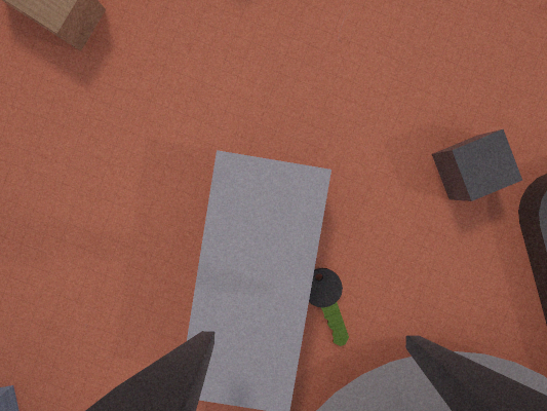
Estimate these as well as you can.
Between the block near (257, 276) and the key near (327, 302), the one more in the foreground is the block.
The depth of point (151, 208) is 23cm.
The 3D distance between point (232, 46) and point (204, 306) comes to 13cm.
